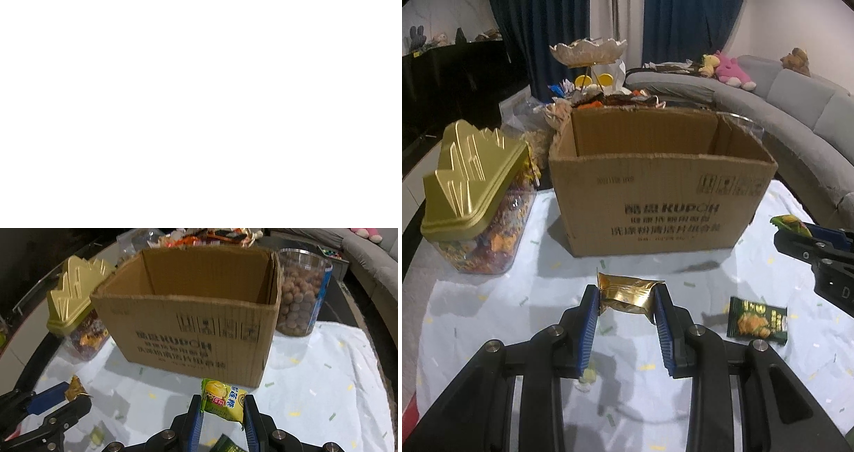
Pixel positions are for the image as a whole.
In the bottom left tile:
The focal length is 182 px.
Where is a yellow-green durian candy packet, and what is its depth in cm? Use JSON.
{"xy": [223, 399], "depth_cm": 10.5}
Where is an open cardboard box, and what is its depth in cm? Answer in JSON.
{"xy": [191, 325], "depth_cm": 18.0}
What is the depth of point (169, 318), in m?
0.179
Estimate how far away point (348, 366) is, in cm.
27.1
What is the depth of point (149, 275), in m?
0.305
